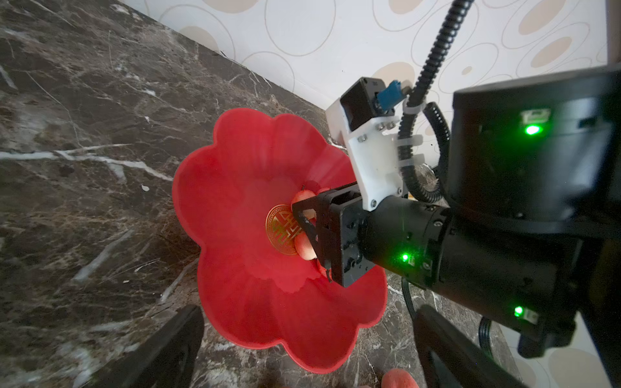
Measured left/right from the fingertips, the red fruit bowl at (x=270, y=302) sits 3cm to the left.
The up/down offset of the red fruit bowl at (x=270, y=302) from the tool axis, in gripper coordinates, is 9cm down.
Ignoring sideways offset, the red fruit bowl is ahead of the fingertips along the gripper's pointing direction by 8cm.
